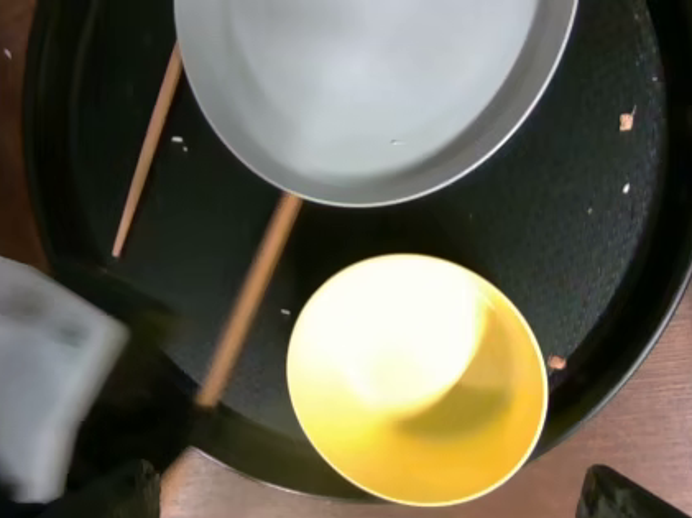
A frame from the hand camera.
Estimate how much forward motion is left before the fingertips draw even with the yellow bowl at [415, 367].
The yellow bowl is 17.2 centimeters ahead.
You're trying to reach the yellow bowl. Move left or right?
It's right for the yellow bowl.
